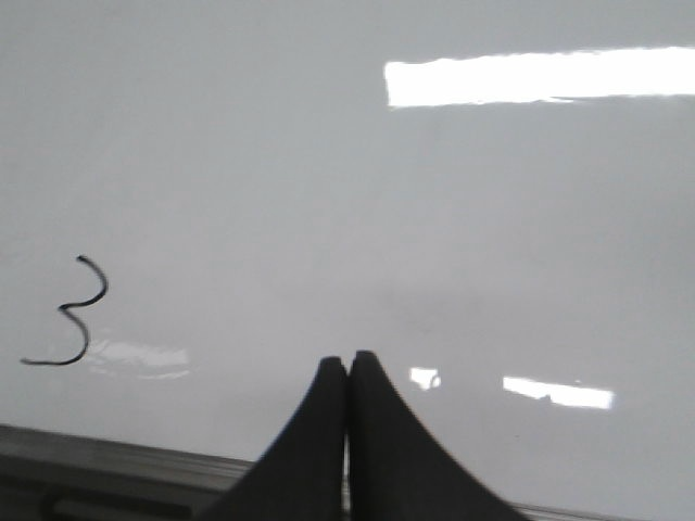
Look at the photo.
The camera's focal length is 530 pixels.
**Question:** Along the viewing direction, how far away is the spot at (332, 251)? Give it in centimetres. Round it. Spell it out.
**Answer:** Thirty-three centimetres

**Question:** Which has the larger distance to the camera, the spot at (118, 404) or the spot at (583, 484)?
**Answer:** The spot at (118, 404)

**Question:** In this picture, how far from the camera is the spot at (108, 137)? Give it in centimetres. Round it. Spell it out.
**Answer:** Thirty-eight centimetres

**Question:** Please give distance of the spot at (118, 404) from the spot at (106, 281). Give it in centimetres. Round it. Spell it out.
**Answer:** Eight centimetres

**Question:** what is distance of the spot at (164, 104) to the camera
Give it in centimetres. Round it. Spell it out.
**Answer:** Thirty-seven centimetres

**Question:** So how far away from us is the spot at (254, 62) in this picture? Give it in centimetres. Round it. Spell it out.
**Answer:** Thirty-six centimetres

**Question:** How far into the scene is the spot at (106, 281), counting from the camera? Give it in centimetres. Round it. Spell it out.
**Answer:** Thirty-seven centimetres

